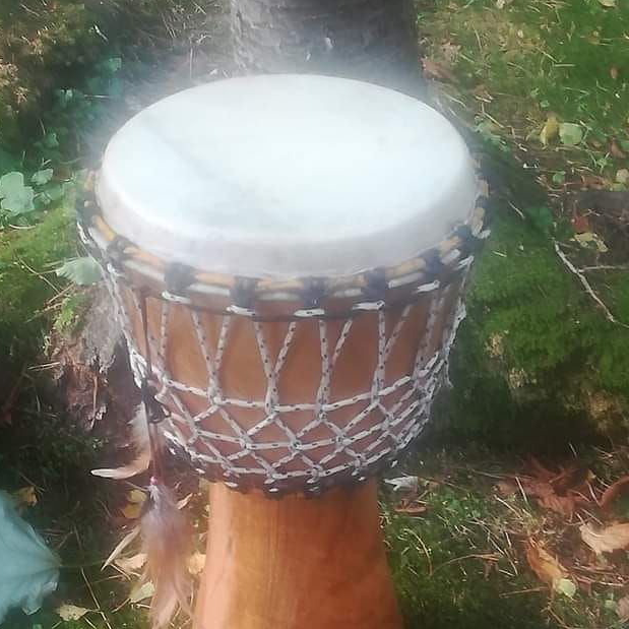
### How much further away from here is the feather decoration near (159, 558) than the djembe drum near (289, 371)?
0.22 meters

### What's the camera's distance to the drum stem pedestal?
1.24 meters

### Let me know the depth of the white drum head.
0.98 meters

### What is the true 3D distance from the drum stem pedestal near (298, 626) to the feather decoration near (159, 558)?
0.14 meters

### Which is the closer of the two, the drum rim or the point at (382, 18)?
the drum rim

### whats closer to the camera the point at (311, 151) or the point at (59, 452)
the point at (311, 151)

